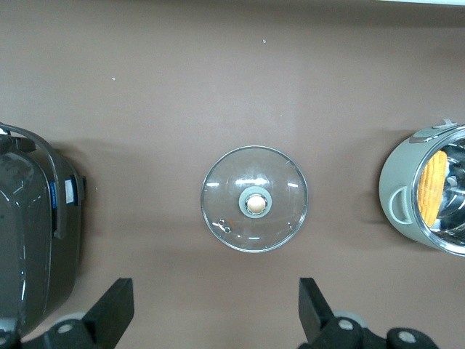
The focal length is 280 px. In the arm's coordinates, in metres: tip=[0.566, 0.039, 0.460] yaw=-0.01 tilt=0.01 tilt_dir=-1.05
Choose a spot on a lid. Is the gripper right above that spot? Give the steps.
Lid: pixel (255, 199)
Going straight down, the gripper lands at: (229, 185)
Offset right in the picture ≈ 0.055 m
Offset up in the picture ≈ -0.026 m
Picture right, in the arm's axes = (cos(yaw), sin(yaw)) = (cos(-0.01), sin(-0.01)) = (1.000, -0.010)
Picture up, in the arm's axes = (-sin(yaw), cos(yaw)) = (0.010, 1.000)
Move = offset right * picture right + offset up * picture up = 0.055 * (1.000, -0.010) + (-0.026) * (0.010, 1.000) = (0.055, -0.027) m
New position = tip + move = (0.566, 0.039) + (0.055, -0.027) = (0.621, 0.012) m
Length of the move = sqrt(0.055^2 + (-0.027)^2) = 0.061 m
Lined up (within 0.02 m)? 0.061 >= 0.02, so no
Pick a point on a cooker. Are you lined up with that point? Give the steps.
Cooker: pixel (32, 248)
Going straight down, the gripper lands at: (229, 185)
Offset right in the picture ≈ -0.319 m
Offset up in the picture ≈ -0.074 m
Picture right, in the arm's axes = (cos(yaw), sin(yaw)) = (cos(-0.01), sin(-0.01)) = (1.000, -0.010)
Picture up, in the arm's axes = (-sin(yaw), cos(yaw)) = (0.010, 1.000)
Move = offset right * picture right + offset up * picture up = -0.319 * (1.000, -0.010) + (-0.074) * (0.010, 1.000) = (-0.320, -0.071) m
New position = tip + move = (0.566, 0.039) + (-0.320, -0.071) = (0.246, -0.032) m
Length of the move = sqrt((-0.320)^2 + (-0.071)^2) = 0.328 m
Lined up (within 0.02 m)? 0.328 >= 0.02, so no
